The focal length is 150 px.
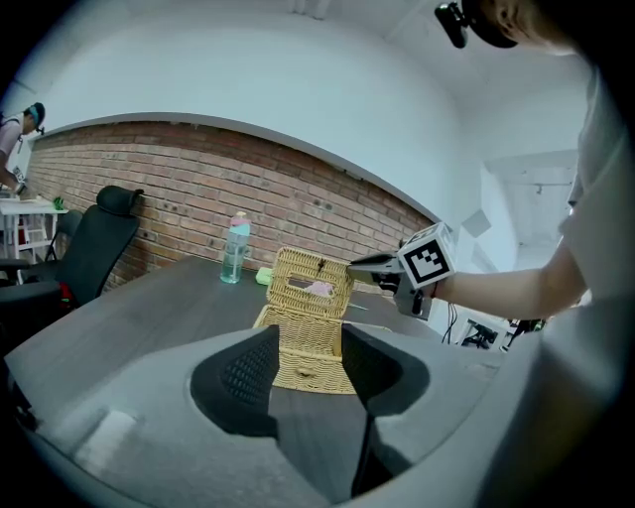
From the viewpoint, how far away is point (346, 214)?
33.96 inches

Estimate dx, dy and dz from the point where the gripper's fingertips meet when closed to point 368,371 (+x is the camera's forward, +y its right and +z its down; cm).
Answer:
(-3.4, 2.4, 2.1)

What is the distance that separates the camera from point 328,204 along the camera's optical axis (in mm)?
823

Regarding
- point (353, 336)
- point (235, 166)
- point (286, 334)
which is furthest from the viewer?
point (235, 166)

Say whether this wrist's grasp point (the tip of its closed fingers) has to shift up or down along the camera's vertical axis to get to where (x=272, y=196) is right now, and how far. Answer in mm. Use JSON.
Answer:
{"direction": "up", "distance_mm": 342}

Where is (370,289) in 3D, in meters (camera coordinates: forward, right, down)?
(0.992, 0.377, 0.257)

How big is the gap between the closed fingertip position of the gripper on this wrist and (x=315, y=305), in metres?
0.230

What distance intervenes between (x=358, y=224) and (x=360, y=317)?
1.803 feet

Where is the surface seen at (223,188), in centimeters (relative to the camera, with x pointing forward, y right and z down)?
(65.9, -47.2, -32.9)

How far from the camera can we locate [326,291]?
0.580 m

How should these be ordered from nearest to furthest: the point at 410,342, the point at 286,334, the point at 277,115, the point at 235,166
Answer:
the point at 410,342
the point at 286,334
the point at 277,115
the point at 235,166

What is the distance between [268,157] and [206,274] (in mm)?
644

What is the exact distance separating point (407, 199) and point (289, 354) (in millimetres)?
1049

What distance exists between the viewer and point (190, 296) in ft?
1.161

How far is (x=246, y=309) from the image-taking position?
0.412 metres

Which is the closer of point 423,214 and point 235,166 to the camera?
point 235,166

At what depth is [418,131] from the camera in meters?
0.760

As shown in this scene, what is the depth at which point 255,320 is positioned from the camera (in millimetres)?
371

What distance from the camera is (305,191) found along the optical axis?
77.5 cm

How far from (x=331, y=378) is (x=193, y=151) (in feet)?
3.541

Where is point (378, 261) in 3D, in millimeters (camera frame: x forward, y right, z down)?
(301, 131, 19)

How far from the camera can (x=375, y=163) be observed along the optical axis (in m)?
0.712

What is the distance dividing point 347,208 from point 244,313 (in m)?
0.749

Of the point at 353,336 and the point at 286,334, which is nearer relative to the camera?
the point at 353,336

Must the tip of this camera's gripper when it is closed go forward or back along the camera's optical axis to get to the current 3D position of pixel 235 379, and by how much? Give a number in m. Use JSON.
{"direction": "back", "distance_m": 0.053}

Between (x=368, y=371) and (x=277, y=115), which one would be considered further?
(x=277, y=115)

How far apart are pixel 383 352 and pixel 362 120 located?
3.292 ft
